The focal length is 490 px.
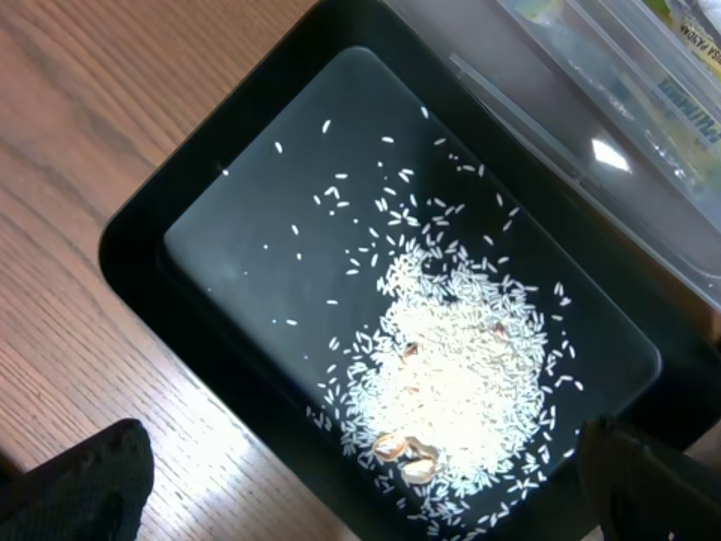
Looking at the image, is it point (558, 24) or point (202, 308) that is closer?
point (558, 24)

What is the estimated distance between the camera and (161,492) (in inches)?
11.38

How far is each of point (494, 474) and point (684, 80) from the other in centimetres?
21.3

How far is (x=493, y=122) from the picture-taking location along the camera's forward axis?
235mm

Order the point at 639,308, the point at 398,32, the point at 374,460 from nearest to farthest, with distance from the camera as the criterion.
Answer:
the point at 398,32 < the point at 639,308 < the point at 374,460

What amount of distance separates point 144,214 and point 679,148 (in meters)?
0.271

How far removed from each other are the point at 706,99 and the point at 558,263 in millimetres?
112

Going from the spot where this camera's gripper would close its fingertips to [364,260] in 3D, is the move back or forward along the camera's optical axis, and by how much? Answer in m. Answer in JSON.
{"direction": "forward", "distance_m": 0.174}

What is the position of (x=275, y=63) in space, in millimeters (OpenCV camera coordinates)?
(-40, -99, 232)

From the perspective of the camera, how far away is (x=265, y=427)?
25.1cm

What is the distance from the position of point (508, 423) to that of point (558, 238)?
0.343 ft

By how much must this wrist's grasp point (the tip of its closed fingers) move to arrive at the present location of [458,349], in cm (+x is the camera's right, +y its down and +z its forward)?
(5.4, 0.8, 16.7)

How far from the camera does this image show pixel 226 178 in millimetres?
270

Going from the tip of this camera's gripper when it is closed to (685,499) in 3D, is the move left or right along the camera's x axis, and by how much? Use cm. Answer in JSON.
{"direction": "right", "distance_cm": 4.6}

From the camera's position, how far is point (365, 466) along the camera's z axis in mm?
278

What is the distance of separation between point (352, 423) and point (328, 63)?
0.198 meters

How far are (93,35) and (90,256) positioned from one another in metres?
0.124

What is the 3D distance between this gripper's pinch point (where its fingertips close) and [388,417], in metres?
0.184

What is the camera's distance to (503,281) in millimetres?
265

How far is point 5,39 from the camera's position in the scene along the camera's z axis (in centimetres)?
27.5

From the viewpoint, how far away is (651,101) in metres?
0.236

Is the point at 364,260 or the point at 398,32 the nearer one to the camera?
the point at 398,32

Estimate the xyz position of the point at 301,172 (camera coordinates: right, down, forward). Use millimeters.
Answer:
(-32, -54, 268)

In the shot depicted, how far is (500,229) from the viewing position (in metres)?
0.264

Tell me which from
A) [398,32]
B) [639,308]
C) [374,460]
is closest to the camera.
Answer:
[398,32]

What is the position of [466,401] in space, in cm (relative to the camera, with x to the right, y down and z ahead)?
(5.7, 7.1, 26.4)

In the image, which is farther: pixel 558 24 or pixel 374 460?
pixel 374 460
